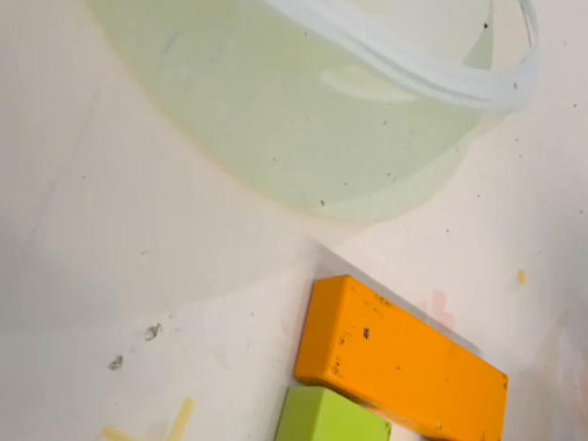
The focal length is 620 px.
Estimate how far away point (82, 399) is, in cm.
13.5
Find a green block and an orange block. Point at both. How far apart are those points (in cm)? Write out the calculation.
Green block: pixel (332, 437), depth ≈ 16.4 cm
Orange block: pixel (375, 354), depth ≈ 17.7 cm
Gap in the image plane ≈ 2.4 cm
Depth gap = 17.7 - 16.4 = 1.3 cm
Distance = √(gap in the image plane² + depth gap²) = √(2.4² + 1.3²) = 2.7 cm
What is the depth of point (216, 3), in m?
0.167
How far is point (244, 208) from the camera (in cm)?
16.7
